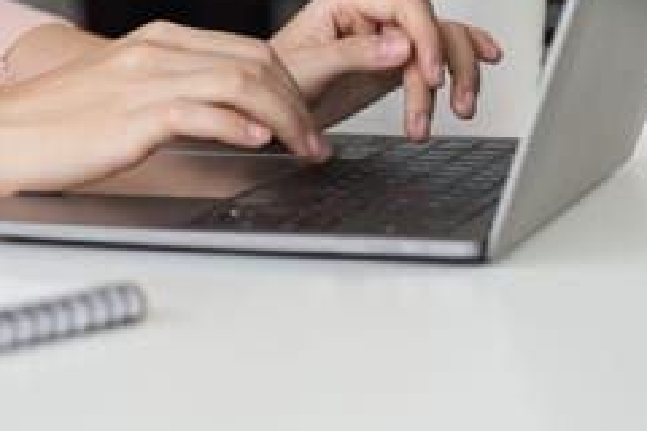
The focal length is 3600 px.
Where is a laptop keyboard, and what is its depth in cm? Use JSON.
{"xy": [376, 189], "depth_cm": 147.1}
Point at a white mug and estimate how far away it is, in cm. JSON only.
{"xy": [489, 9], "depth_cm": 164.8}
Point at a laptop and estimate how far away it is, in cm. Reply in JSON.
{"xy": [570, 87], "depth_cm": 138.5}
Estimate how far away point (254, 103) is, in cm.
143.5
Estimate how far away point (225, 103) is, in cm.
143.5
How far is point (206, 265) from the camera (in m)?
1.385
